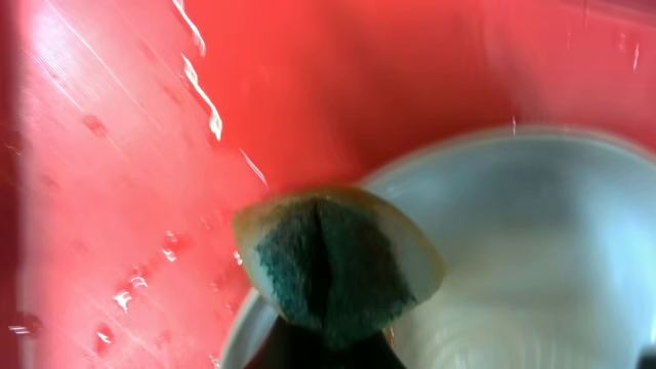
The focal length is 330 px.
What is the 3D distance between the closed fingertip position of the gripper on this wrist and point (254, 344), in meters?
0.030

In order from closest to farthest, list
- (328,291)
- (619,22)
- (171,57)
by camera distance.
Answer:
(328,291), (171,57), (619,22)

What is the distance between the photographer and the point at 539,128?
110 millimetres

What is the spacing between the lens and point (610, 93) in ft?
0.376

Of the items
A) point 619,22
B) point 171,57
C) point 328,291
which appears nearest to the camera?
point 328,291

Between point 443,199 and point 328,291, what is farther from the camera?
point 443,199

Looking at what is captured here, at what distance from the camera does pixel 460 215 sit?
3.96 inches

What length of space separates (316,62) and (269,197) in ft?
0.139

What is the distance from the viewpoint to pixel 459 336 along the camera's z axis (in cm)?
11.3

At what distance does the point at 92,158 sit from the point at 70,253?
0.096ft

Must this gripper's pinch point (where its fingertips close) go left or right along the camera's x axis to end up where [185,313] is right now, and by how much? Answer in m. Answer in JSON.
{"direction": "left", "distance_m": 0.045}

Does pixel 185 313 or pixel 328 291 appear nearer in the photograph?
pixel 328 291

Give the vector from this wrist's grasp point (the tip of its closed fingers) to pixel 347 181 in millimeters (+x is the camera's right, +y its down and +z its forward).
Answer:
(7, -35, 9)

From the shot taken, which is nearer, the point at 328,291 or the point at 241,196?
the point at 328,291

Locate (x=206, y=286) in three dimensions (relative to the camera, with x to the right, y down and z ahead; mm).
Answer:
(-39, 32, 105)

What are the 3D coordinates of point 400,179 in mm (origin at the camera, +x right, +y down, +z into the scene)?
(20, -2, 93)

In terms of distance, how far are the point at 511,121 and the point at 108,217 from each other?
129mm

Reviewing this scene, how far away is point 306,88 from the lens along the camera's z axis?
98 millimetres

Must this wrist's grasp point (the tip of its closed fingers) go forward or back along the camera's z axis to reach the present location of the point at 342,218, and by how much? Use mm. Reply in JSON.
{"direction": "back", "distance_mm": 20}

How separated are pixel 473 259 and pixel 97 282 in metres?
0.115

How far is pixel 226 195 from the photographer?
0.100 m

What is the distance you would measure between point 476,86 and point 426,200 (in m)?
0.042

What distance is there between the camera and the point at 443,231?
101 mm

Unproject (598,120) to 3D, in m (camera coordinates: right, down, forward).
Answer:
(0.094, -0.023, 0.115)

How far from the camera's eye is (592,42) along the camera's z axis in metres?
0.110

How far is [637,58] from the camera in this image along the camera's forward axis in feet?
0.373

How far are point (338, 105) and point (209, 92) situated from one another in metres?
0.037
